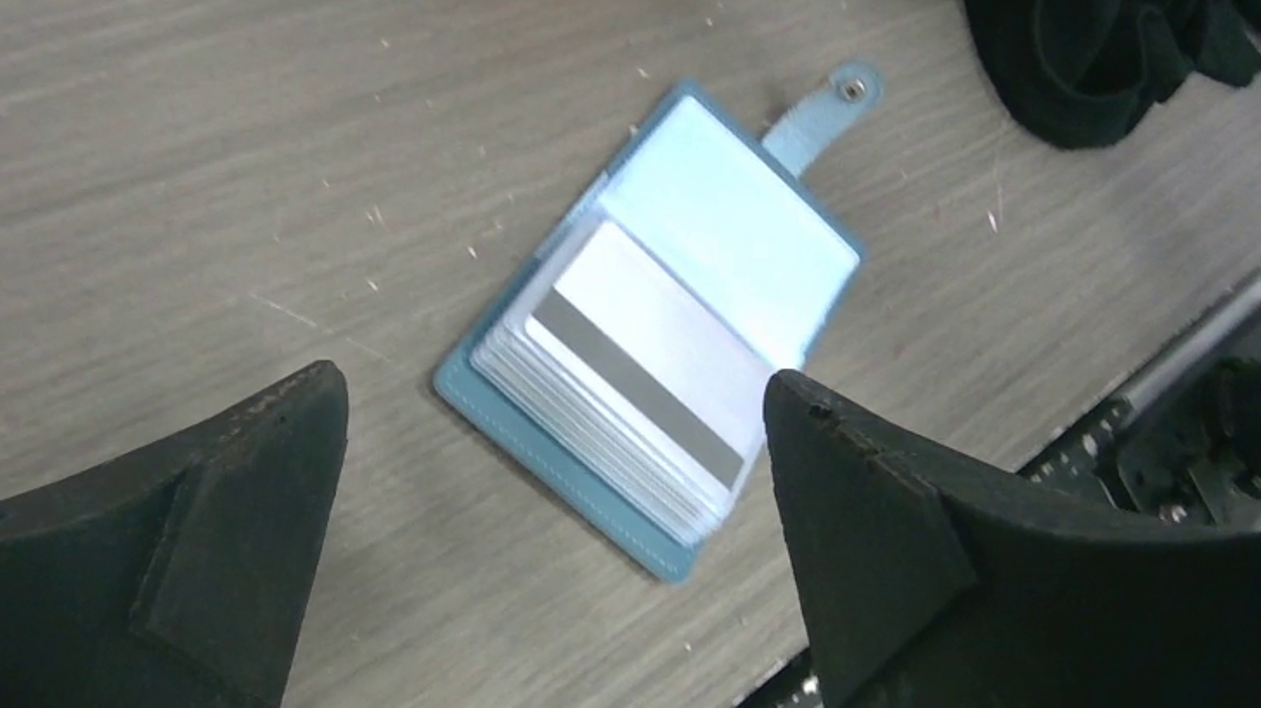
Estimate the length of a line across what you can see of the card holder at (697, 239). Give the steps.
Actual size ≈ 10.1 cm
Edge pixels: (594, 182), (806, 358)
Apparent size = √((806 − 594)² + (358 − 182)²) = 276 px
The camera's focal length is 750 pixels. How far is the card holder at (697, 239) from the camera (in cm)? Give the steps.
Depth = focal length × actual size / apparent size = 750 × 10.1 / 276 = 27.4 cm
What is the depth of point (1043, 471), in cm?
32.1
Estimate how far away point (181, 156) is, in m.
0.221
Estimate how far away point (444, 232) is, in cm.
24.6
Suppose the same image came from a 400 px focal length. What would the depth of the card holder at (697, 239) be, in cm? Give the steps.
Depth = focal length × actual size / apparent size = 400 × 10.1 / 276 = 14.6 cm
